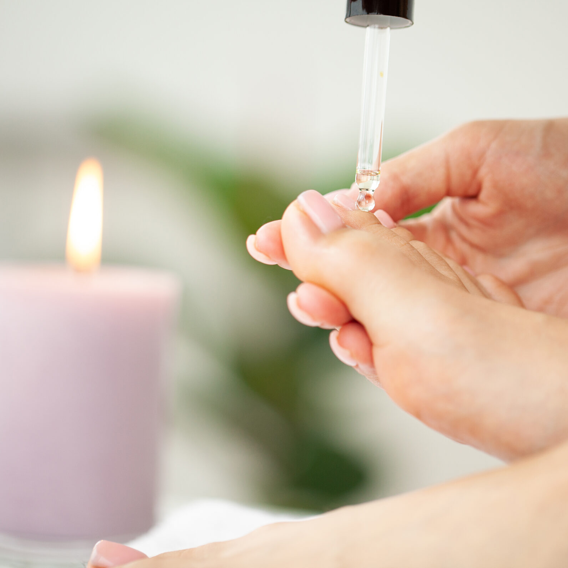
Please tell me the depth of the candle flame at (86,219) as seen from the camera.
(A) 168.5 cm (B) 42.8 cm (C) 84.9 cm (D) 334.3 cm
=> B
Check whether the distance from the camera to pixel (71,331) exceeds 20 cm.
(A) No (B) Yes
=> B
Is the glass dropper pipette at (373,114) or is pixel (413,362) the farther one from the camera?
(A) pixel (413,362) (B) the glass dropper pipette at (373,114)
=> B
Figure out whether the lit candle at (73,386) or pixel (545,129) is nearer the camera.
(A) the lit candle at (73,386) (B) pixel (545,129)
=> A
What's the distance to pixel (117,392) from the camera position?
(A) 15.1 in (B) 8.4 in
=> A
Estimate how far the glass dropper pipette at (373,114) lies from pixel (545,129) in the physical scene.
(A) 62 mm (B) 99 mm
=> B
